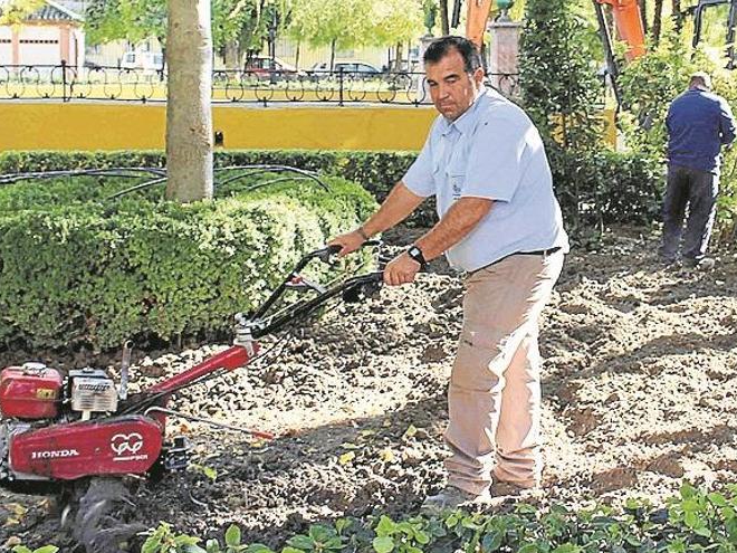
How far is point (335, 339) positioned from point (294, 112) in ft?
27.7

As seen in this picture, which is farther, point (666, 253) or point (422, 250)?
point (666, 253)

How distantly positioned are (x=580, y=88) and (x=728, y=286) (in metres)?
2.83

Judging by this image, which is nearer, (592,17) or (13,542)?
(13,542)

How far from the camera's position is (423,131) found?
52.0 ft

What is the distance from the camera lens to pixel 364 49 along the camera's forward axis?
41536mm

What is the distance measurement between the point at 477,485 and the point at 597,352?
9.27 ft

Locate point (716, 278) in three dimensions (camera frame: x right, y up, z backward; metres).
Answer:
(2.73, -0.02, -9.83)

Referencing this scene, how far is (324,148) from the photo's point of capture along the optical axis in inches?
626

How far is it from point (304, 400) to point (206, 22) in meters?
2.75

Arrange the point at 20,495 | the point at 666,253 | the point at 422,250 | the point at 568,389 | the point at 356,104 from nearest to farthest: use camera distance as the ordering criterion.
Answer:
1. the point at 422,250
2. the point at 20,495
3. the point at 568,389
4. the point at 666,253
5. the point at 356,104

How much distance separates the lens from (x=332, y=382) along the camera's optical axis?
727 cm

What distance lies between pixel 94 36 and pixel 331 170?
22.8m

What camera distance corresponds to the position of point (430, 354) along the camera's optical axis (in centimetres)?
768

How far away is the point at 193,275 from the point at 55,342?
3.16 feet

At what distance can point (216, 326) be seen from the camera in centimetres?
785

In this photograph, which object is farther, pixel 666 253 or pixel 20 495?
pixel 666 253

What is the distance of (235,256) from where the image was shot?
769 centimetres

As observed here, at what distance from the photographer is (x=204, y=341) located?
7.86m

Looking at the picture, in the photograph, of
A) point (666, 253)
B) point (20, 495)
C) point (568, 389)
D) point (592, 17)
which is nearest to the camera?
point (20, 495)

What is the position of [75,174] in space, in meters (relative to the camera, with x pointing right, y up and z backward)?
(-2.40, 0.83, -10.18)

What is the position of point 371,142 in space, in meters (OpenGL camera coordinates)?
(0.04, 1.71, -15.93)

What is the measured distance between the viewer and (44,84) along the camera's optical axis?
17.7 m
